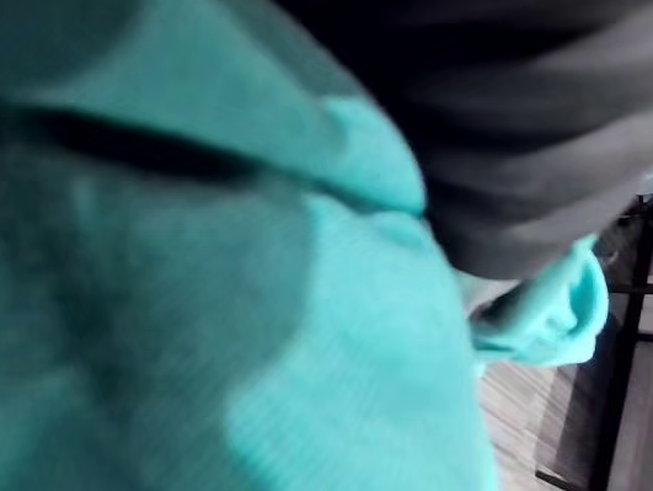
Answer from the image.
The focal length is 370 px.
Straight-line distance, the spot at pixel column 287, row 318 to the spot at pixel column 137, row 287, in cm? Roughly is fine.
2 cm
So how far away from us is the spot at pixel column 246, row 44 in this picture?
A) 5 cm B) 2 cm
A
Depth estimate for the spot at pixel column 617, row 202, please.
A) 15 cm B) 8 cm C) 4 cm
B
